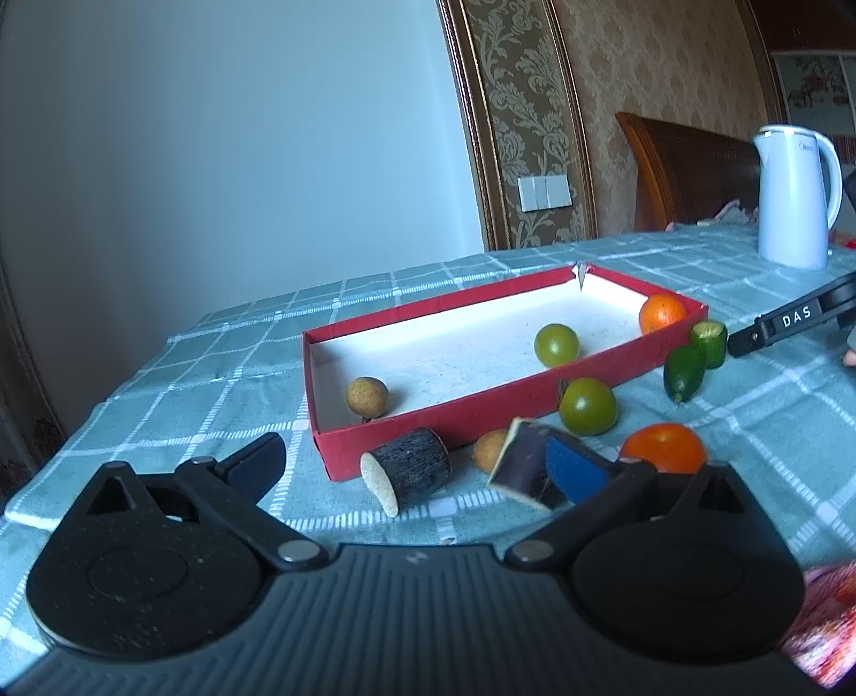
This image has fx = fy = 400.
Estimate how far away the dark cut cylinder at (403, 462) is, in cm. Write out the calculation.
True span ~ 3.1 cm
Endpoints: (390, 441), (425, 498)
Span in the image = sqrt((425 - 390)**2 + (498 - 441)**2) = 67 px
Depth = focal length * true span / span in the image = 400 * 3.1 / 67 = 18.5 cm
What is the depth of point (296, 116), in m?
0.764
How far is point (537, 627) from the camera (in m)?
0.043
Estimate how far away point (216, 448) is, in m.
0.252
